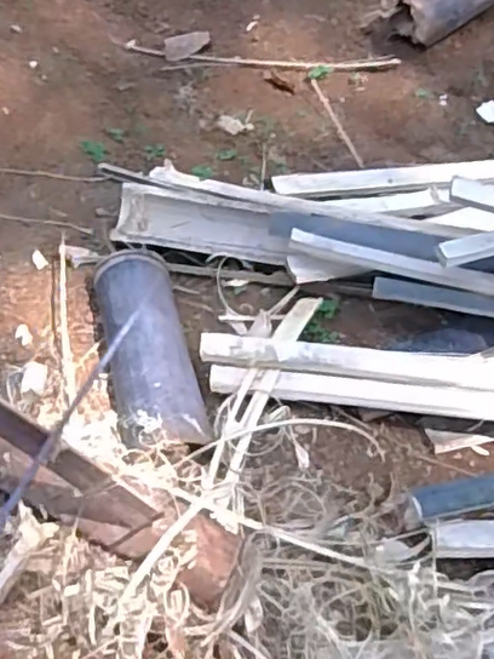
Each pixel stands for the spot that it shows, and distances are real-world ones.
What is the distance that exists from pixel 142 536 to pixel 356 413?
0.911 feet

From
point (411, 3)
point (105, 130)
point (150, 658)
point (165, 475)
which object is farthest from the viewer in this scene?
point (411, 3)

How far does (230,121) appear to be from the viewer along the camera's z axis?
1080 millimetres

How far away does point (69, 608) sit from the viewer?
25.74 inches

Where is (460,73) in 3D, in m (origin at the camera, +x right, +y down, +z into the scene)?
(0.362, -0.436, 1.191)

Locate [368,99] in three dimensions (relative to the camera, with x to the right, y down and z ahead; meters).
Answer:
(0.198, -0.375, 1.143)

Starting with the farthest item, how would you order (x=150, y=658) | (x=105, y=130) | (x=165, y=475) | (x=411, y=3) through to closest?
(x=411, y=3) > (x=105, y=130) > (x=165, y=475) > (x=150, y=658)

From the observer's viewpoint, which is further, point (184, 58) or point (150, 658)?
point (184, 58)

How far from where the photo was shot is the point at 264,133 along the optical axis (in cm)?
106.9

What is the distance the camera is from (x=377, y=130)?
1.11 m

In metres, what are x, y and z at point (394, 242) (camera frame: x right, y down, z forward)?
(0.177, -0.106, 0.865)

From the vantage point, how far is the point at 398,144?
1.08 metres

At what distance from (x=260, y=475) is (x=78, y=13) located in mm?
889

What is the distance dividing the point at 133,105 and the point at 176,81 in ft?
0.30

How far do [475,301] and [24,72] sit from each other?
778 millimetres

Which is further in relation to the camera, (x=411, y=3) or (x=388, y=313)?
(x=411, y=3)

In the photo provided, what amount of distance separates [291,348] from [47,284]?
0.31m

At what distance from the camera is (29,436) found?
49.7 centimetres

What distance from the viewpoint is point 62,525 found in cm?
69.7

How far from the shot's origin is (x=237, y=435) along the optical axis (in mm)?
754

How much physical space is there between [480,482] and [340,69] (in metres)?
0.76

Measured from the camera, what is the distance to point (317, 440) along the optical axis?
31.40 inches

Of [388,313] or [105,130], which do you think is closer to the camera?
[388,313]
